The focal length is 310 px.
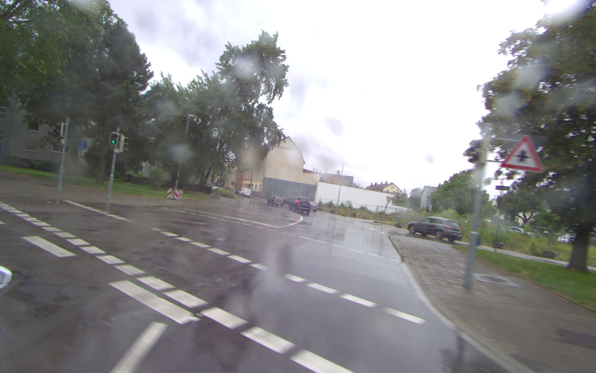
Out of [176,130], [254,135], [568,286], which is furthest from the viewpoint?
[254,135]

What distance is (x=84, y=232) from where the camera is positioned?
6.99m

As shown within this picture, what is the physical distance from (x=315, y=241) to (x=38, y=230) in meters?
7.55

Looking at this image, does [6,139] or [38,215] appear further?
[6,139]

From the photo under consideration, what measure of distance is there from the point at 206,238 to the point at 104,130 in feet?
68.3

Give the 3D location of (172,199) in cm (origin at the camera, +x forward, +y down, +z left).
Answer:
(2196, 30, 913)

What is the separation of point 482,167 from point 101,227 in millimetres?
9242

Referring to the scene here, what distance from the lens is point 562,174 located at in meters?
11.6

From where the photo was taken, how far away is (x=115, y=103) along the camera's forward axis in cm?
1888

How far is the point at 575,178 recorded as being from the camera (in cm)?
1112

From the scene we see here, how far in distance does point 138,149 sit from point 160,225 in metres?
16.4

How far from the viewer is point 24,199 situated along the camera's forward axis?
11352mm

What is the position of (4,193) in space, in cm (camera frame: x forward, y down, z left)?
(1227, -4, 1179)

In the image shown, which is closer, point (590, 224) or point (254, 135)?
point (590, 224)

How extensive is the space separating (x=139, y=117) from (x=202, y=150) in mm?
19192

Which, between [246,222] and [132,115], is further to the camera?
[132,115]

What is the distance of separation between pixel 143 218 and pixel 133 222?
1582 millimetres

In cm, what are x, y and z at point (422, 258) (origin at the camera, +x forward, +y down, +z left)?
(1006, 201, -403)

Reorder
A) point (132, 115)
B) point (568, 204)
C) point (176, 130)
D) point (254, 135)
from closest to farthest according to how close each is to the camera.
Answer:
point (568, 204)
point (132, 115)
point (176, 130)
point (254, 135)

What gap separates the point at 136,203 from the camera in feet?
51.6

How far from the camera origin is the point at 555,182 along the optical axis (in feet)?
37.6

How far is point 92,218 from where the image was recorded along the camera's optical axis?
8.99 metres

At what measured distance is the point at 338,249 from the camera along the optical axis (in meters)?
9.82
